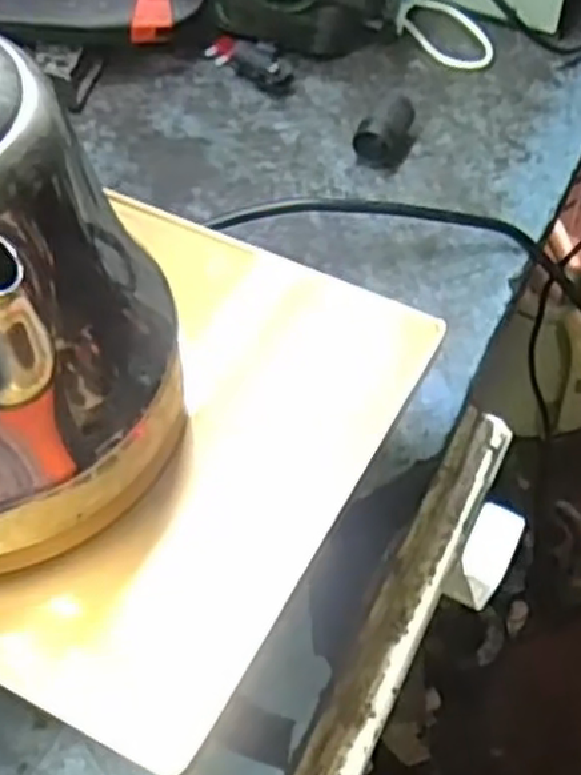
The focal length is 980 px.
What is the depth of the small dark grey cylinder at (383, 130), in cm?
53.7
